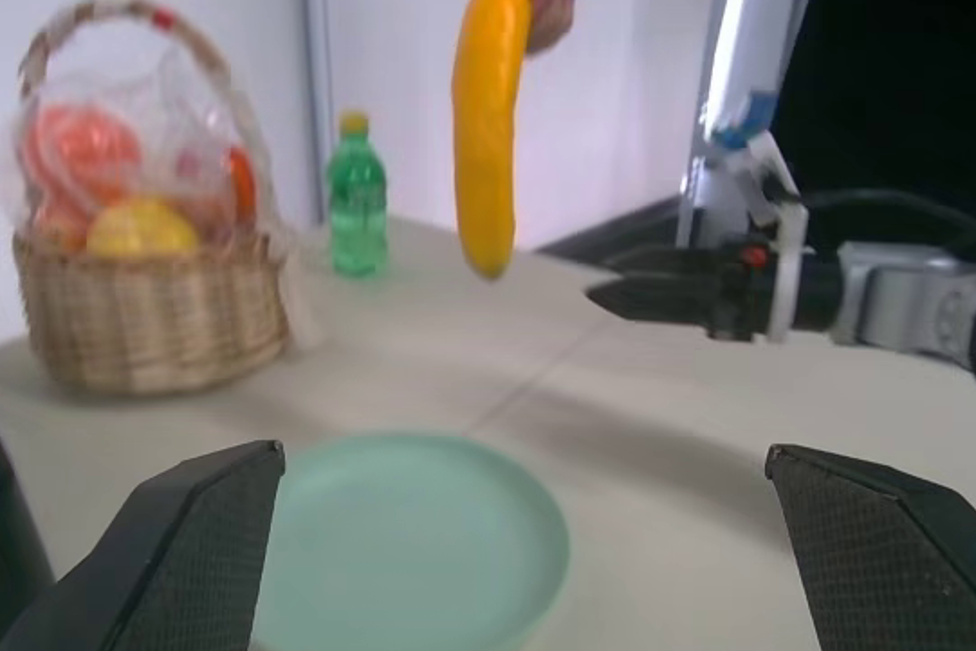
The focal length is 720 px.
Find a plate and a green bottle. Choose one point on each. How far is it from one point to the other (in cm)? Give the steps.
Plate: pixel (419, 556), depth ≈ 39.6 cm
Green bottle: pixel (356, 174), depth ≈ 68.0 cm
Difference across the image ≈ 31.6 cm
Depth difference = 68.0 - 39.6 = 28.4 cm
Total distance = √(difference across the image² + depth difference²) = √(31.6² + 28.4²) = 42.5 cm
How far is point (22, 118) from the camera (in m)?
0.472
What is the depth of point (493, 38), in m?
0.364
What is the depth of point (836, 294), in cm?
38.5
